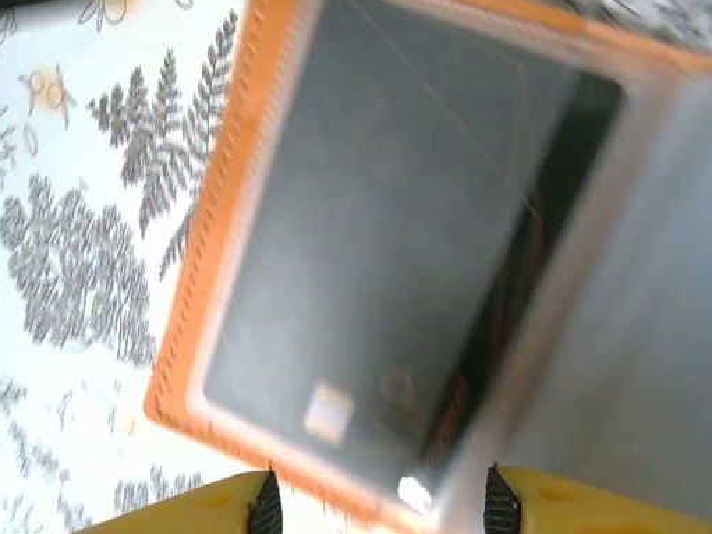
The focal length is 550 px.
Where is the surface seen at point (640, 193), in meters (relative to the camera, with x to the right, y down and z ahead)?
(0.049, -0.013, 0.093)

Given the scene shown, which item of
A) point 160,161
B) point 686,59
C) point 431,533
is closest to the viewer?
point 686,59

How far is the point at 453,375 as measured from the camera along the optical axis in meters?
0.109

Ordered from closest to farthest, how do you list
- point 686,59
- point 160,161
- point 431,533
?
1. point 686,59
2. point 431,533
3. point 160,161

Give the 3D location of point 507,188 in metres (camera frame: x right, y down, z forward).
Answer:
(0.029, -0.015, 0.102)

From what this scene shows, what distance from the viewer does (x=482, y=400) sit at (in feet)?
0.355

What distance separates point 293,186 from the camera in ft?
0.385

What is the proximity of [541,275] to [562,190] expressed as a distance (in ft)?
0.053

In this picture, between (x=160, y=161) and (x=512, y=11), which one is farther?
(x=160, y=161)

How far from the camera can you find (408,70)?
0.339ft

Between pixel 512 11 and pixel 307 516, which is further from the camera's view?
pixel 307 516

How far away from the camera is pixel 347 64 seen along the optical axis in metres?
0.103

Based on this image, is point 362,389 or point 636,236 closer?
point 636,236

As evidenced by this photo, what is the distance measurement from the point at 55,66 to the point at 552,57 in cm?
13.9

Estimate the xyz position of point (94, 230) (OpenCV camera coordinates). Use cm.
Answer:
(-7.5, -1.0, 16.0)

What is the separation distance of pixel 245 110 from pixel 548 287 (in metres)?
0.073

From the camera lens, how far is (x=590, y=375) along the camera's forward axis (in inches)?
3.89

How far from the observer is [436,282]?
0.108 meters

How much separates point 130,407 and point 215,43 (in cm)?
10.3

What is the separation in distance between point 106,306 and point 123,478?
0.174 feet

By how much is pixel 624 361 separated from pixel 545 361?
1.4 centimetres

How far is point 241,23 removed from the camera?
0.422 ft

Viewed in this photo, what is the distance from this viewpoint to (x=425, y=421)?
112mm
